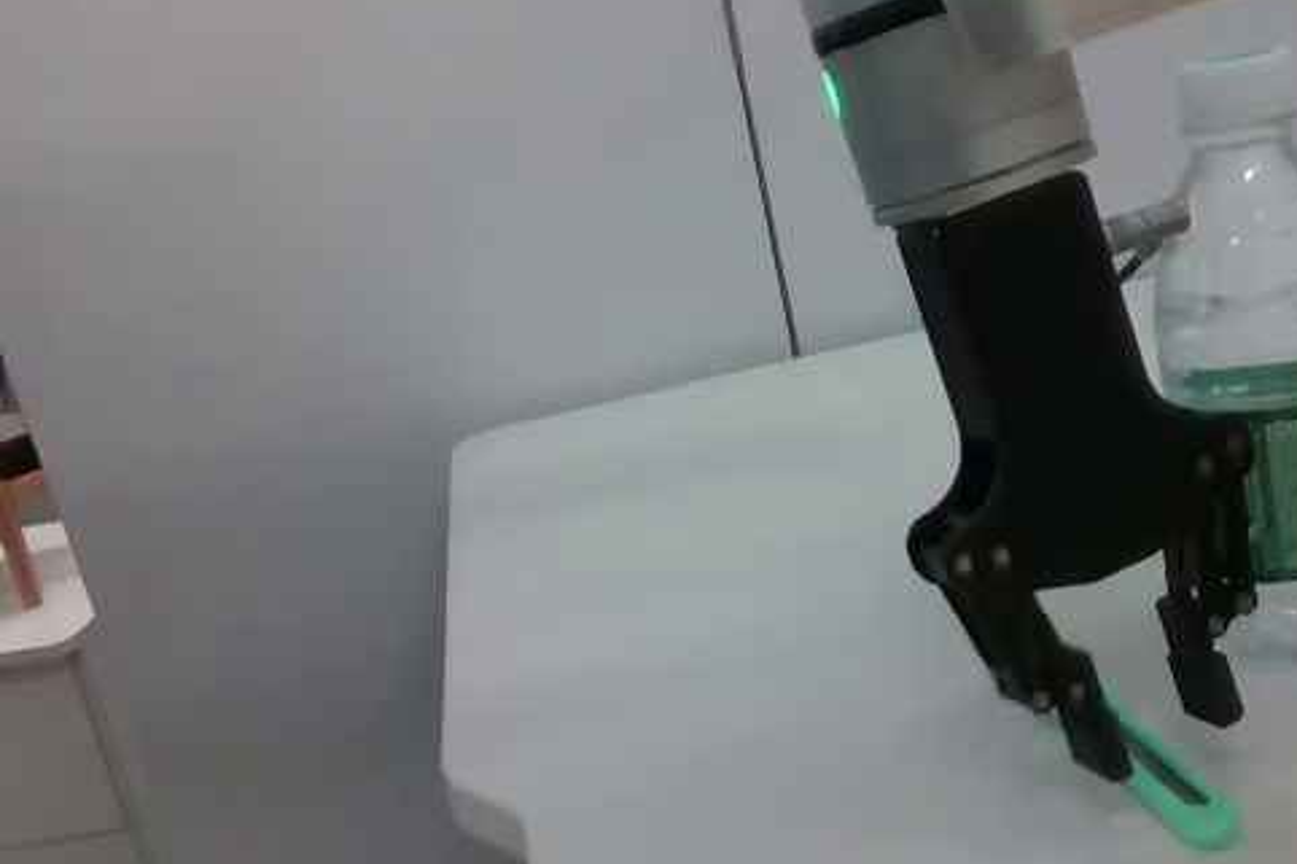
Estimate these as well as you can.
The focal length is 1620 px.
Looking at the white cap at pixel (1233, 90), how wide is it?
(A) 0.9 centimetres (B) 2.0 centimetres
B
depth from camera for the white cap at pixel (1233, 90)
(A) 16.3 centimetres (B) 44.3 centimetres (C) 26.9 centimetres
B
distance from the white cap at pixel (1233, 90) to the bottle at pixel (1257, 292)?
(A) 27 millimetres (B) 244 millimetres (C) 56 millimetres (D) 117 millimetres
C
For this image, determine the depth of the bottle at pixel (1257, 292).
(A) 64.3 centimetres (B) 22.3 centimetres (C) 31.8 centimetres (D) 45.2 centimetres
D
